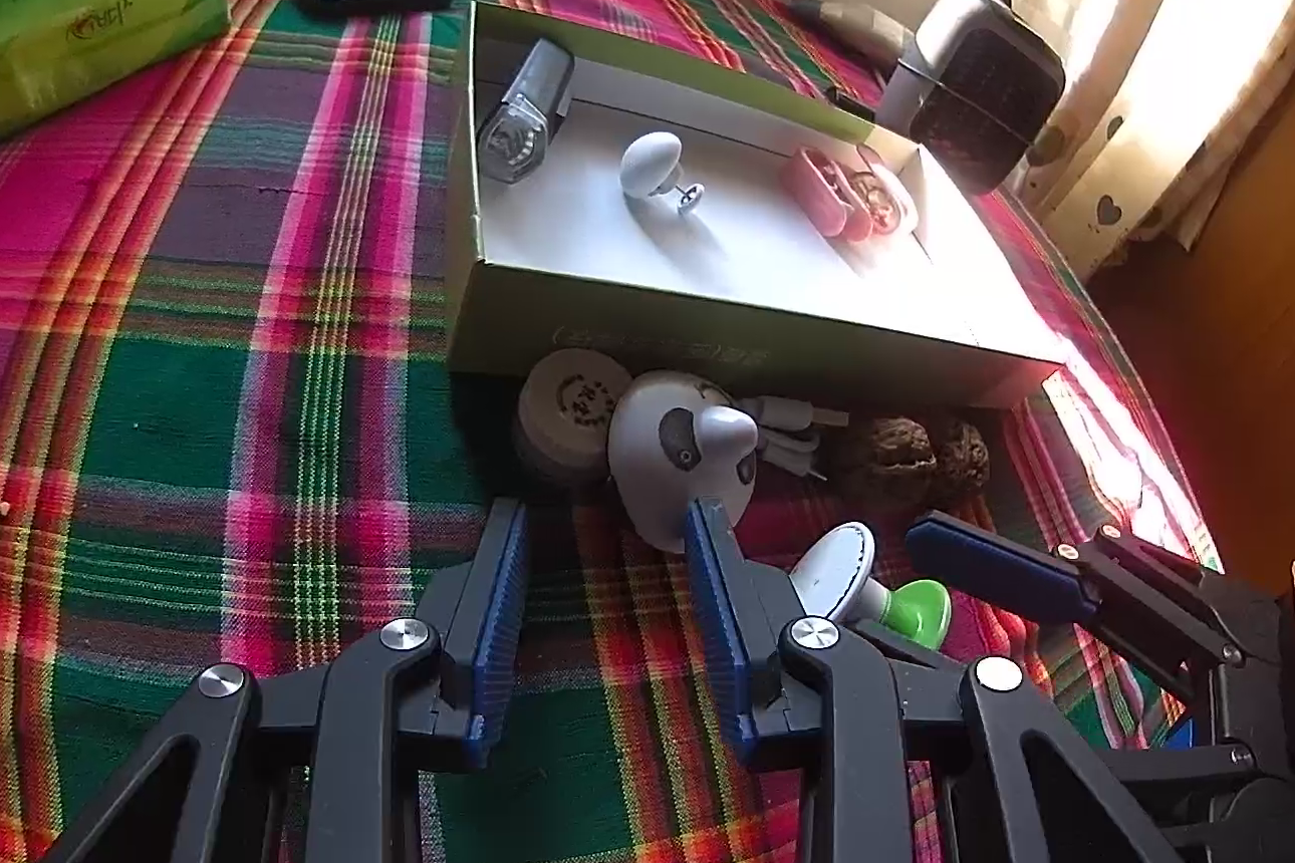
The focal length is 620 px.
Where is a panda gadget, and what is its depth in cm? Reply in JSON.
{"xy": [683, 455], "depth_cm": 12.7}
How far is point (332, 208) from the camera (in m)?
0.164
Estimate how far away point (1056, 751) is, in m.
0.048
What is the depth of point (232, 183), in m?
0.155
